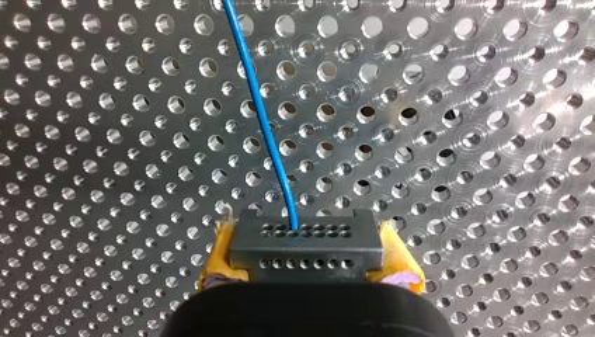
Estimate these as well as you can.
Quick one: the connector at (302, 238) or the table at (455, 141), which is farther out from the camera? The table
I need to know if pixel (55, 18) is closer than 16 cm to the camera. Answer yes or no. No
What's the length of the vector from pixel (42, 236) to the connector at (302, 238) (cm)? 24.2 cm
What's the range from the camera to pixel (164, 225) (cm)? 26.4 cm
